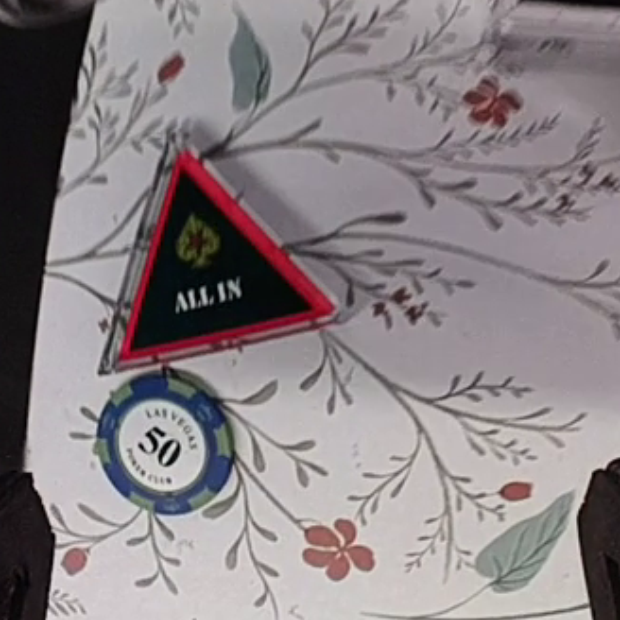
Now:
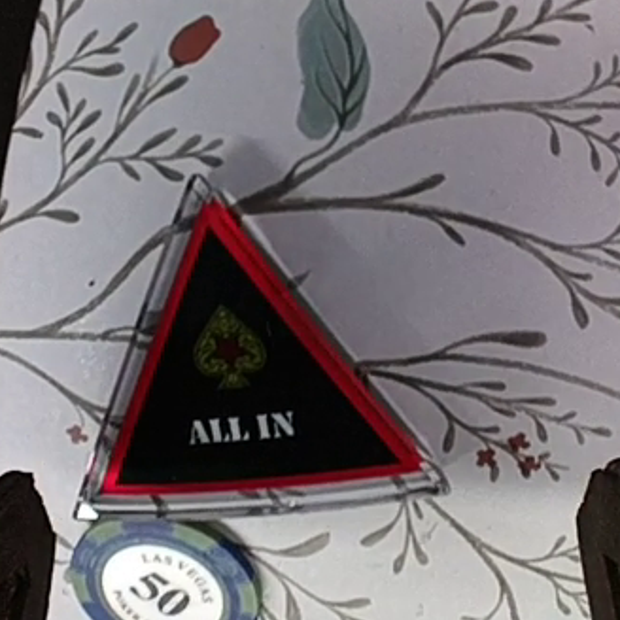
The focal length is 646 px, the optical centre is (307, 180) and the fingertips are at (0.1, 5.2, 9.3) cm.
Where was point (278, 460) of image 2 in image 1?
[233, 316]
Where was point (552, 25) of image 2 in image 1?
[381, 22]
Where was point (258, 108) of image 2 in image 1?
[209, 99]
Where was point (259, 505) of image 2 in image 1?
[224, 357]
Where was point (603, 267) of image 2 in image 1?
[438, 165]
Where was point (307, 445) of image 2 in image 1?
[250, 303]
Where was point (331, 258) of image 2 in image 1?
[258, 181]
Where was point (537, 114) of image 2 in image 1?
[377, 76]
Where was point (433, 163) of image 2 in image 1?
[315, 114]
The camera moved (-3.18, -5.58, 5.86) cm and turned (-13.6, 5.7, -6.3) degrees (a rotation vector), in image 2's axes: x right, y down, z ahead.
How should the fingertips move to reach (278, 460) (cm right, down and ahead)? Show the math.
In image 1: (233, 316)
Lens distortion: noticeable, but triangulation still works here
With the camera's turn undone = (233, 316) rotated by (13.6, -5.7, 6.3) degrees = (163, 149)
Disparity in y = 149 - 460 = -311 px
Pixels from centre = 149 - 180 = -31 px
Depth = (focal length * move down - pixels from centre * move ahead) / disparity = (646 * (-5.58) - (-31) * 5.86) / (-311) = (-3604.68 - (-181.66)) / (-311) = -3423.02 / (-311) = 11.0 cm
Right of the camera: about -0.5 cm
Down from the camera: about 5.1 cm
Offset = (right, down, depth) - fingertips = (-0.5, 5.1, 11.0) - (0.1, 5.2, 9.3) = (-0.6, -0.1, 1.7) cm
Would closing now pinch that exact spot? no
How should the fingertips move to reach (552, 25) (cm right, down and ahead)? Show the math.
In image 1: (381, 22)
Lens distortion: noticeable, but triangulation still works here
With the camera's turn undone = (381, 22) rotated by (13.6, -5.7, 6.3) degrees = (347, -145)
Disparity in x = 347 - 552 = -205 px
Pixels from centre = 347 - 307 = 40 px
Depth = (focal length * move right - pixels from centre * move ahead) / disparity = (646 * (-3.18) - 40 * 5.86) / (-205) = (-2054.28 - 234.4) / (-205) = -2288.68 / (-205) = 11.2 cm
Right of the camera: about 4.5 cm
Down from the camera: about -2.9 cm
Offset = (right, down, depth) - fingertips = (4.5, -2.9, 11.2) - (0.1, 5.2, 9.3) = (4.4, -8.1, 1.9) cm
Would closing now pinch that exact spot? no
